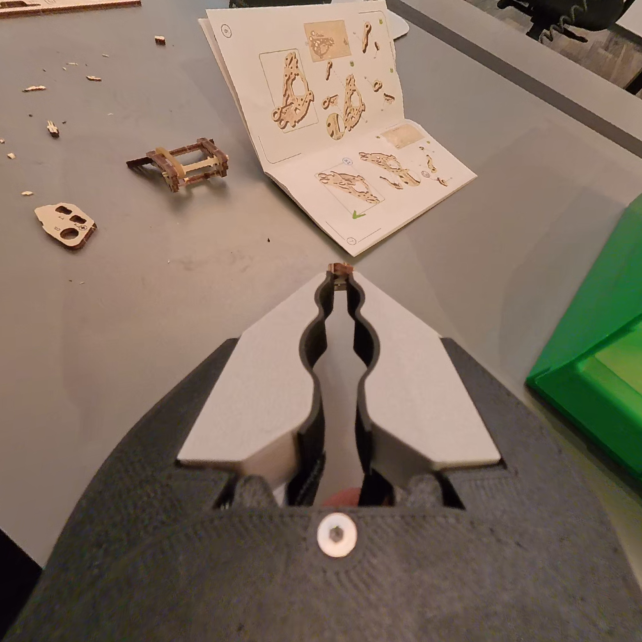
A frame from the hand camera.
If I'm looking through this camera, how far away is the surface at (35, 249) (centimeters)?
About 17.7 centimeters.

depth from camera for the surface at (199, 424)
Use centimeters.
About 7.3 centimeters.

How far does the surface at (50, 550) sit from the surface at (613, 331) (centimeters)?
About 22.7 centimeters.

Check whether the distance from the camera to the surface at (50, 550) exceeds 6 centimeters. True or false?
True.

